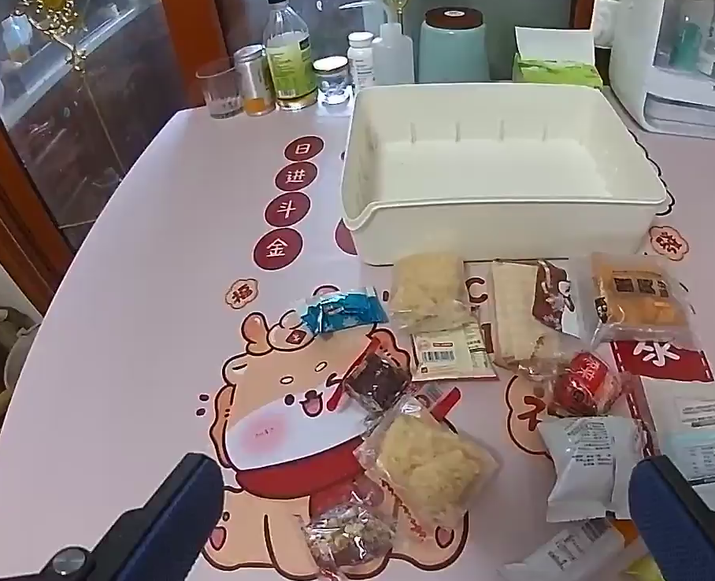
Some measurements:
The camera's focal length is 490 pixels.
What's the range from the camera to the white covered appliance at column 700, row 41? 0.49m
How big is the depth gap between the empty white bin at column 503, row 175 and the pink table at column 125, row 340? 0.09m
In this picture, how far from the camera is the surface at column 230, row 290? 0.49m
Could you figure out which of the green tissue box at column 554, row 64 and the surface at column 225, row 92 is farther away? the surface at column 225, row 92
In the actual world, the green tissue box at column 554, row 64 is how far from the teal canister at column 453, row 45? 0.16m
From where this photo was taken, how far away is the teal canister at column 453, row 45? 0.63m
How much distance separates the camera from the surface at column 146, row 416? 0.41m
What's the camera's distance to the surface at column 474, row 9? 0.69m
